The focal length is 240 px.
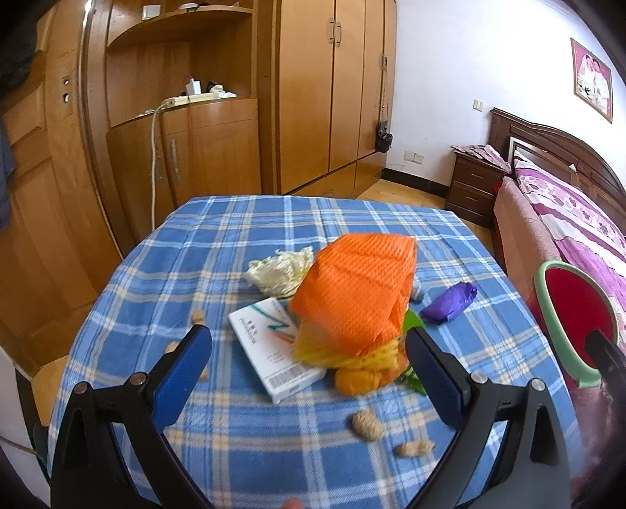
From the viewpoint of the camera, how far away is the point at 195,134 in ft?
2.046

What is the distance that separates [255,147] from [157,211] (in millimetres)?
428

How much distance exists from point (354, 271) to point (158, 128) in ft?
2.551

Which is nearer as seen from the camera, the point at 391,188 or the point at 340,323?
the point at 340,323

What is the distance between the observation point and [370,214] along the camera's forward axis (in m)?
0.411

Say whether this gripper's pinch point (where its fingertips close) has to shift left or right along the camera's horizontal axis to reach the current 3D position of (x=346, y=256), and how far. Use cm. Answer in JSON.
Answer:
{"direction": "right", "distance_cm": 2.4}

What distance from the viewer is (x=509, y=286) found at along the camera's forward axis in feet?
0.873

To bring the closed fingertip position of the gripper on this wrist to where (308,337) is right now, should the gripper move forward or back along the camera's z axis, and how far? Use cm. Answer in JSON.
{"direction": "forward", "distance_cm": 4.2}

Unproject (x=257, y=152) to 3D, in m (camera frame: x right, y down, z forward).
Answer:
(-0.197, -0.400, 0.831)

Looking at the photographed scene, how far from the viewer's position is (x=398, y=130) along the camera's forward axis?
187.4cm

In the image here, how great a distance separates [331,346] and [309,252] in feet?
0.388

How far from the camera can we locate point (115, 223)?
79.7 centimetres

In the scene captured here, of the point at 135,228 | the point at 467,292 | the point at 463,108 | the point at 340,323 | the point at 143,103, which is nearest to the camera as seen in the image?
the point at 340,323

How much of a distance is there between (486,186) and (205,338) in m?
1.996

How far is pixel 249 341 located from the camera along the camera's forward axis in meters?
0.185

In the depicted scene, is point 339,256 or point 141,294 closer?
point 339,256

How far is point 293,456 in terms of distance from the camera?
0.128 m

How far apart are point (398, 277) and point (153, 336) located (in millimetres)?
229

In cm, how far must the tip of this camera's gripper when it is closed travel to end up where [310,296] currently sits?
2.5

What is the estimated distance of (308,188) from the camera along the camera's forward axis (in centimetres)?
110.3

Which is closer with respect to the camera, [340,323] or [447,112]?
[340,323]

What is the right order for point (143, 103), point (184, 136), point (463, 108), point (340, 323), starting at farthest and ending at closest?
point (463, 108) > point (143, 103) > point (184, 136) > point (340, 323)

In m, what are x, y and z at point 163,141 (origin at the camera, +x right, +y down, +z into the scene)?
(-0.467, -0.375, 0.599)

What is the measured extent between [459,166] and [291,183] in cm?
135.1

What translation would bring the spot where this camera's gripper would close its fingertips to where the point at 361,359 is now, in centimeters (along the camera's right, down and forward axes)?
(3.6, 3.5, 2.4)

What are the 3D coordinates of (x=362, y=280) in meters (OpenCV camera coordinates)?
(0.033, 0.014, 0.148)

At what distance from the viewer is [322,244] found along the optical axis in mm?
330
